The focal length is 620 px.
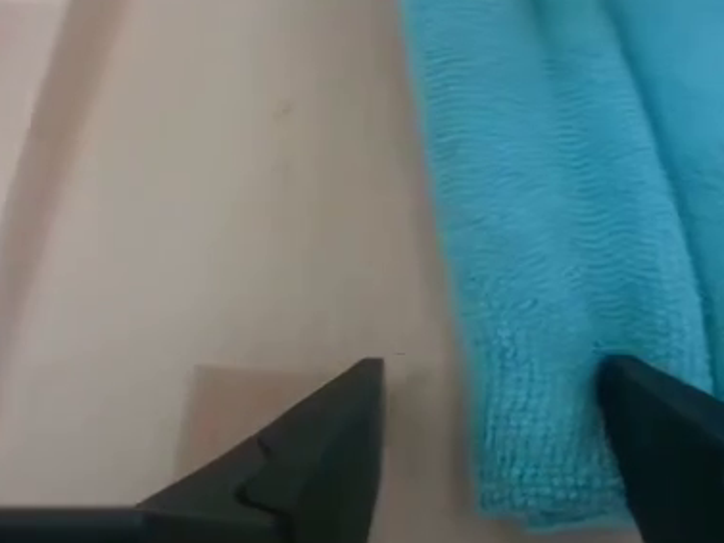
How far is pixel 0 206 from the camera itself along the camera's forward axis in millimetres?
134

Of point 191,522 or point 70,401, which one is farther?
point 70,401

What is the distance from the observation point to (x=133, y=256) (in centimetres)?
12.9

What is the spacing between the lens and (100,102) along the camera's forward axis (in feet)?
0.456

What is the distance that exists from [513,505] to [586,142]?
7.2 centimetres

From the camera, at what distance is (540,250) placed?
11.8 centimetres

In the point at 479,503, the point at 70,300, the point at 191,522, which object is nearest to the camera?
the point at 191,522

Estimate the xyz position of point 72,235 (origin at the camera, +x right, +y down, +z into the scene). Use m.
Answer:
(-0.057, -0.007, 0.131)

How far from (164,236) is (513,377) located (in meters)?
0.073

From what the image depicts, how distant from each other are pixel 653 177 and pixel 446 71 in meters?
0.048

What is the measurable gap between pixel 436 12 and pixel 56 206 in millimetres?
88

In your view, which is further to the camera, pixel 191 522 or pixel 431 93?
pixel 431 93

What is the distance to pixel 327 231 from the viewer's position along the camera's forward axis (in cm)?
12.4

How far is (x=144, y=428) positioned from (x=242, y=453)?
0.180ft

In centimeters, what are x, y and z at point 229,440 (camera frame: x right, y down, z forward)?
(-2.3, 3.0, 11.6)

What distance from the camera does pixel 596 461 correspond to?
107mm

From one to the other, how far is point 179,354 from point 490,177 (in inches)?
2.70

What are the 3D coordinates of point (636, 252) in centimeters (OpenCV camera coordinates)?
(5.3, -0.4, 11.5)

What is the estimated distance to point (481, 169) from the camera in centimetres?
12.4

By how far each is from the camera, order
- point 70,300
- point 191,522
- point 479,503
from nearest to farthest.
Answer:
point 191,522, point 479,503, point 70,300

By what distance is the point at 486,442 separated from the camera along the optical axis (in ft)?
0.359

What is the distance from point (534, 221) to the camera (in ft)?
0.393

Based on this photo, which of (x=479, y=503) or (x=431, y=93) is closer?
(x=479, y=503)
